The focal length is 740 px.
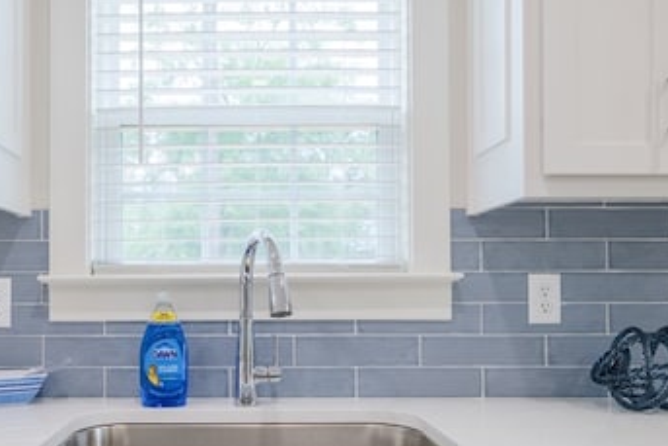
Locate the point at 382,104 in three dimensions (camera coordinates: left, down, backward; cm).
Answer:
(-12, -30, -193)

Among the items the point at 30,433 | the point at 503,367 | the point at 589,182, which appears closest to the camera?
the point at 30,433

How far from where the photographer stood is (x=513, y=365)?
6.14 feet

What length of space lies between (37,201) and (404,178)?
3.01ft

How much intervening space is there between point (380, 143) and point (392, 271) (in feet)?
1.07

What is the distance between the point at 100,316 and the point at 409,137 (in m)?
0.89

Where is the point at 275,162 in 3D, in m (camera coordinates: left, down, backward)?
(0.15, -0.15, -1.88)

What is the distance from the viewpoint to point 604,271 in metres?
1.92

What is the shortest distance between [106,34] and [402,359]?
3.59 feet

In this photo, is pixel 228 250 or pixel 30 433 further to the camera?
pixel 228 250

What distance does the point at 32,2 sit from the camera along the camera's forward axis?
1.80 metres

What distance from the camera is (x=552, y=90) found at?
1576 millimetres

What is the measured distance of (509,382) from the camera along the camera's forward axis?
1.87m

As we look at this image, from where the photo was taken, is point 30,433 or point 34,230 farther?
point 34,230

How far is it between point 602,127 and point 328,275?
67 centimetres

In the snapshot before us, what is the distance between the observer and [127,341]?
1769 mm

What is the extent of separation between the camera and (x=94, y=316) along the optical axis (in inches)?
69.1

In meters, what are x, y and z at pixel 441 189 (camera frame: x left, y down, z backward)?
(-0.26, -0.08, -1.89)

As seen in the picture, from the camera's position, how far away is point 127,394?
1.76 m

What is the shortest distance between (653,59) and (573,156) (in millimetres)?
252

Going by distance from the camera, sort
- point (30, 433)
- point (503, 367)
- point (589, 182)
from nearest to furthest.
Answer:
point (30, 433)
point (589, 182)
point (503, 367)

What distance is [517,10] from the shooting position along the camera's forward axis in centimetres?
162

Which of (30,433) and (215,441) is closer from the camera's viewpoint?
(30,433)
